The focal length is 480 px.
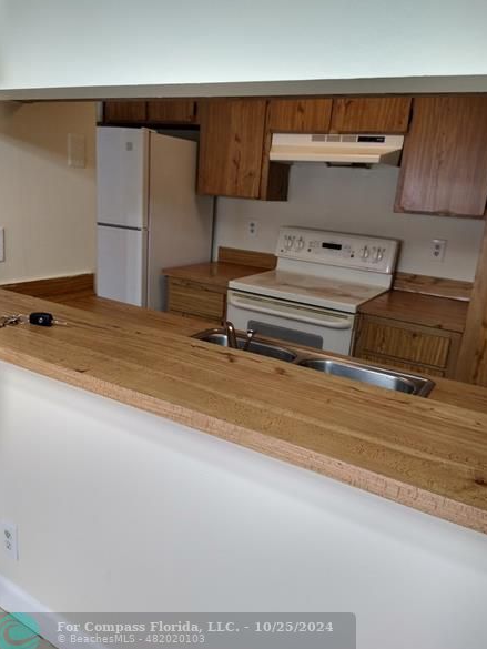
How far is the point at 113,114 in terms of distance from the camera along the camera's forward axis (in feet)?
11.1

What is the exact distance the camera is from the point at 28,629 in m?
1.53

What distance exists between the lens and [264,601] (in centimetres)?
107

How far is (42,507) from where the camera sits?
4.56 feet

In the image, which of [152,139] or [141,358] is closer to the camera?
[141,358]

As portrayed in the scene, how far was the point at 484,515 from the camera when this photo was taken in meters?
0.66

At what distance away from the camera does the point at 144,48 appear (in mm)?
1123

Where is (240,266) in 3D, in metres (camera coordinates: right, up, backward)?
(-0.02, 0.43, -3.56)

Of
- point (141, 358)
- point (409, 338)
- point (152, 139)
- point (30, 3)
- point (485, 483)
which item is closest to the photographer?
point (485, 483)

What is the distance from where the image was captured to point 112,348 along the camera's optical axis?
1.14 meters

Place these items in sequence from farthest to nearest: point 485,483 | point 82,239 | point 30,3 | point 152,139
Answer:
point 152,139 > point 82,239 > point 30,3 > point 485,483

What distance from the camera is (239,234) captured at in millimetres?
3607

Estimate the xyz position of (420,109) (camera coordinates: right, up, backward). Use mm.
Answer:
(921, 1117, -2491)

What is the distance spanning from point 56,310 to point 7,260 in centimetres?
46

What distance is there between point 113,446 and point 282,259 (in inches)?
93.1

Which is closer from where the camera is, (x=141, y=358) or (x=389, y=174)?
(x=141, y=358)

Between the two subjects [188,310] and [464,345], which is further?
[188,310]

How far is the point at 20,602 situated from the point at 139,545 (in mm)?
626

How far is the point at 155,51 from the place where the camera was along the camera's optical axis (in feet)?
3.64

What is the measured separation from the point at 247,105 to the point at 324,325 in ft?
4.84

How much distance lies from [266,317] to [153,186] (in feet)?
3.63

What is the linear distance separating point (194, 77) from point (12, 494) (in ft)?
4.16

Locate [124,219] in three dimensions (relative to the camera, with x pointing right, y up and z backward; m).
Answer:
(-0.76, 0.67, -3.07)
